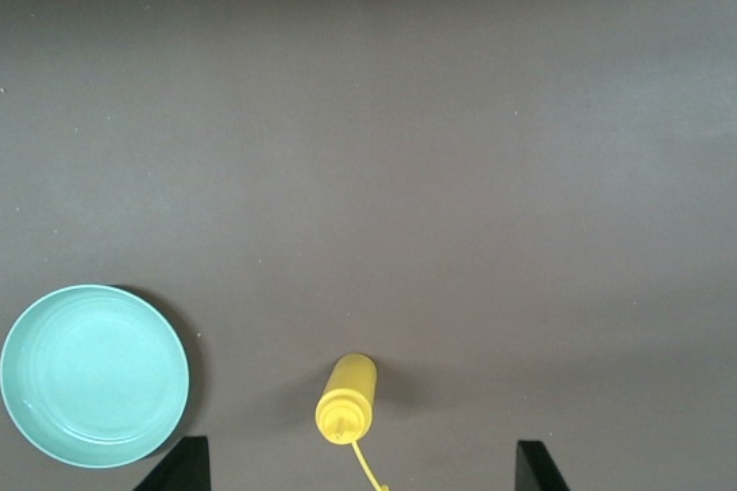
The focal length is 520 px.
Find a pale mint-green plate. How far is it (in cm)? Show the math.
Pixel: (93, 366)
Edge pixels: (0, 376), (188, 376)
Size in pixels = 188 - 0 = 188 px
Actual size ~ 19.7 cm
Depth = focal length * actual size / size in pixels = 520 * 19.7 / 188 = 54.5 cm
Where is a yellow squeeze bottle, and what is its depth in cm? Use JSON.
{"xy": [346, 408], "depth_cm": 43.2}
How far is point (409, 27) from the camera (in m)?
0.552
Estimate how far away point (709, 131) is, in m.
0.563
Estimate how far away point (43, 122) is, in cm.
55.3
